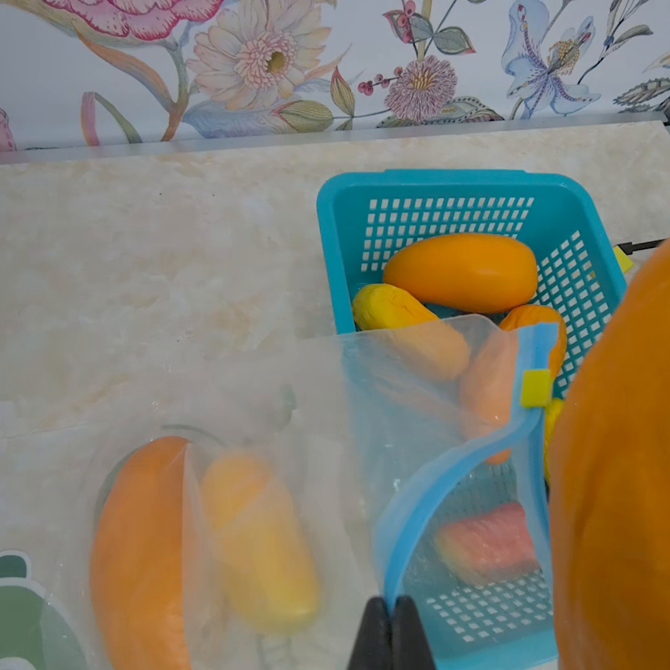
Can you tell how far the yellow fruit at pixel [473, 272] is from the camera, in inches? 15.3 in
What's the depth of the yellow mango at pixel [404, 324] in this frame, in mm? 374 mm
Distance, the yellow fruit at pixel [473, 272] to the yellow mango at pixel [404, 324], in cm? 7.8 cm
